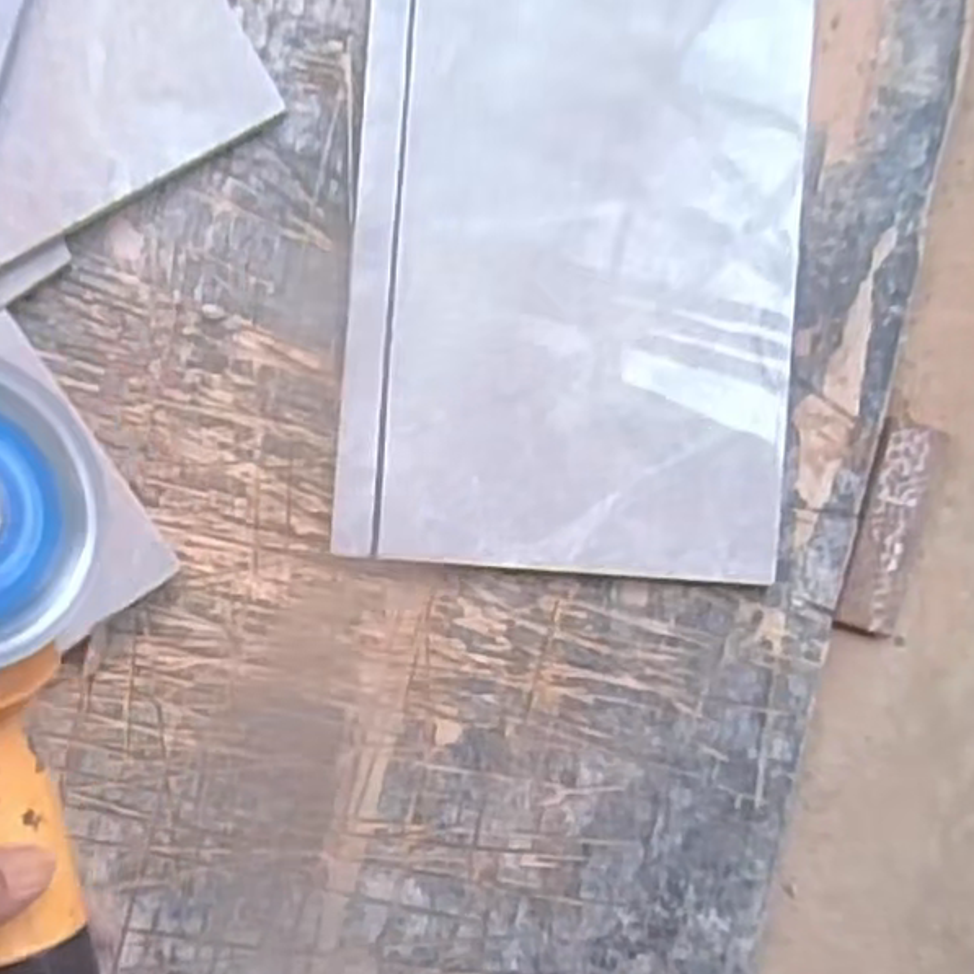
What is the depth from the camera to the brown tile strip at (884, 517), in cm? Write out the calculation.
Edges: (917, 425), (861, 637)
True size across the view ≈ 10.2 cm
Size in the image = sqrt((917 - 861)^2 + (637 - 425)^2) = 219 px
Focal length ≈ 1090 px
Depth = focal length * true size / size in the image = 1090 * 10.2 / 219 = 50.8 cm
